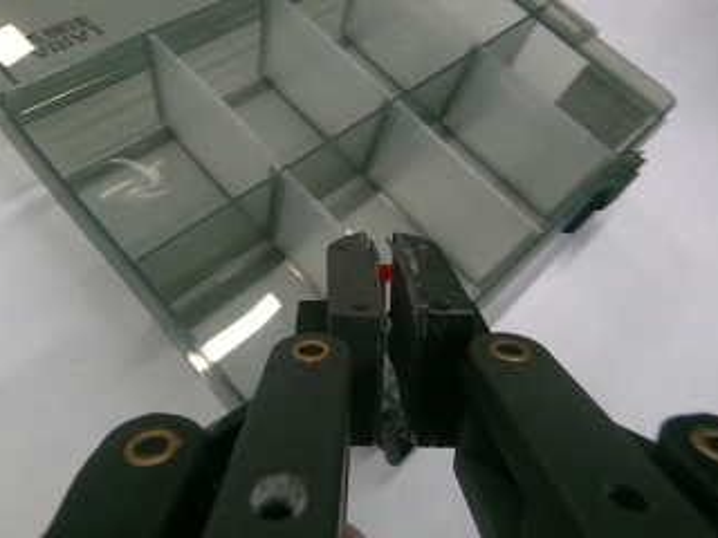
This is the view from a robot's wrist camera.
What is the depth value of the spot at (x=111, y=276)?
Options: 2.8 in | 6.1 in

6.1 in

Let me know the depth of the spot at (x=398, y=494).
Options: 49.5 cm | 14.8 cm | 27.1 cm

14.8 cm

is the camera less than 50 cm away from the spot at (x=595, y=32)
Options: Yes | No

Yes

